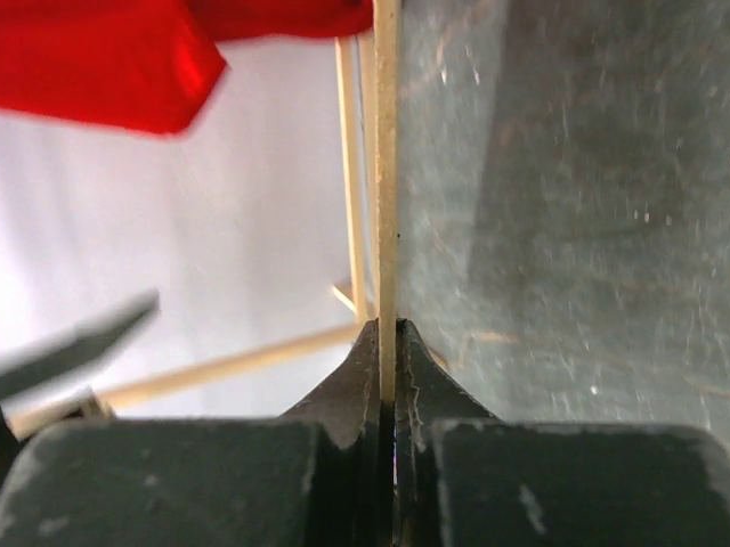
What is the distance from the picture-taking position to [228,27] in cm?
35.4

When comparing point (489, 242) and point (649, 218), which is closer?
point (649, 218)

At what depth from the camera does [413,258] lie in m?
0.547

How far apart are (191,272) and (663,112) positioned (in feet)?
1.827

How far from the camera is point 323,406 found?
8.3cm

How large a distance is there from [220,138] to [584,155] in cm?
44.8

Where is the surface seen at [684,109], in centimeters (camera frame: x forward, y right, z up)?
(24.3, 16.5, 8.4)

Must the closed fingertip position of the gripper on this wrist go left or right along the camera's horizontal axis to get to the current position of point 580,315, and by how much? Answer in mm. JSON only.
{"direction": "right", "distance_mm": 144}

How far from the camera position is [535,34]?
32.5 centimetres

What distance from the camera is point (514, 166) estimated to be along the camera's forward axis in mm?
369

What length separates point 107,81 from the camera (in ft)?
1.081

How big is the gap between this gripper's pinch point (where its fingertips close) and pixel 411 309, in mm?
434

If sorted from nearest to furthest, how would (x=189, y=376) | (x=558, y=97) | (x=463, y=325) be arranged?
(x=558, y=97) < (x=463, y=325) < (x=189, y=376)

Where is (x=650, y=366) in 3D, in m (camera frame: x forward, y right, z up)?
(0.292, 0.177, -0.057)

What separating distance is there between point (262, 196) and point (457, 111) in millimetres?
319

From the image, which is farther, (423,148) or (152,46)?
(423,148)

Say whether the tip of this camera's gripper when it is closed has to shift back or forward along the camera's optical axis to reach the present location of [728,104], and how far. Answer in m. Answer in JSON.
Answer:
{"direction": "forward", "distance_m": 0.075}

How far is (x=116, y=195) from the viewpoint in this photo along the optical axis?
586mm

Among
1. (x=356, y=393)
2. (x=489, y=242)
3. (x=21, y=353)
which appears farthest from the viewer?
(x=21, y=353)

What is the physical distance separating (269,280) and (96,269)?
0.210 m

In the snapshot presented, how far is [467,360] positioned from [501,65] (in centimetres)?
27.3

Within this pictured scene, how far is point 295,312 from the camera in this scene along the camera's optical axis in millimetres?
730

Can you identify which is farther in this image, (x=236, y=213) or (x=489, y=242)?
(x=236, y=213)

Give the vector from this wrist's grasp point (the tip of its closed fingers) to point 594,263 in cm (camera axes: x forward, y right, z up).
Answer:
(16.7, 14.4, 2.4)

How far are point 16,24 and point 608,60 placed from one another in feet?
1.149

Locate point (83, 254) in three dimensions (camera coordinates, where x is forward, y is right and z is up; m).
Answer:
(0.592, -0.326, 0.022)

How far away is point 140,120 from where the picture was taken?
1.140 feet
